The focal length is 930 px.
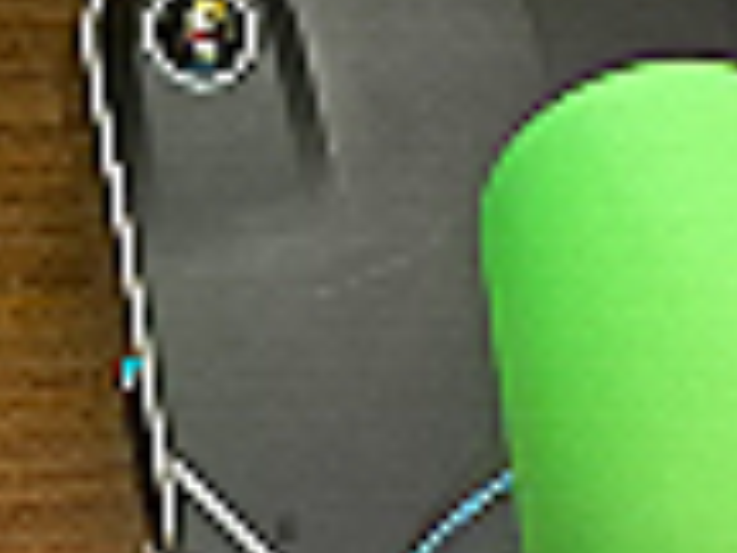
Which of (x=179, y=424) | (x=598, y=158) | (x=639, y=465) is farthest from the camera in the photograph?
(x=179, y=424)

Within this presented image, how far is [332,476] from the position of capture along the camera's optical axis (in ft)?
1.375

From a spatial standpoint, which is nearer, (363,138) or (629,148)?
(629,148)

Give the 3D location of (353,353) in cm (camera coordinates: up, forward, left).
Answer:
(-3.5, 43.2, 0.7)

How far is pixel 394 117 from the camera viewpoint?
46.0 cm

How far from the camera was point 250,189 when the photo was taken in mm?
440

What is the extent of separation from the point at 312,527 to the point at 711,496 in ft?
1.068

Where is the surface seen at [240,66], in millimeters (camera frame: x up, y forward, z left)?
(103, 446, 62)

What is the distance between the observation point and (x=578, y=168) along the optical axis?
151mm

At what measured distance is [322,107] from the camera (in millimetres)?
454

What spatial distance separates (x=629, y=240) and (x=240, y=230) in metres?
0.317

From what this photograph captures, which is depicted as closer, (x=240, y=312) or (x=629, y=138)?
(x=629, y=138)

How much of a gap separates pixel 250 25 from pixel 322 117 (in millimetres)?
57

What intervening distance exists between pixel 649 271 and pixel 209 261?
32.1cm

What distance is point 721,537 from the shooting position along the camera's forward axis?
10.1 cm

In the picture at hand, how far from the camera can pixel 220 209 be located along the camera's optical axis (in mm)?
436

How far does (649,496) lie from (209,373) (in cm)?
32.6

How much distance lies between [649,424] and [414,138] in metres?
0.354

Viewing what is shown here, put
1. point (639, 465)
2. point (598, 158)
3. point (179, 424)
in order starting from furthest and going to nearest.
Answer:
point (179, 424)
point (598, 158)
point (639, 465)

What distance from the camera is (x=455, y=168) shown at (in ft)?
1.509

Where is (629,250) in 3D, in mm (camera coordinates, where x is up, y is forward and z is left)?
(4, 134, -38)

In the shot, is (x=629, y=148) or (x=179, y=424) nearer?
(x=629, y=148)

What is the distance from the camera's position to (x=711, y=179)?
0.446 feet
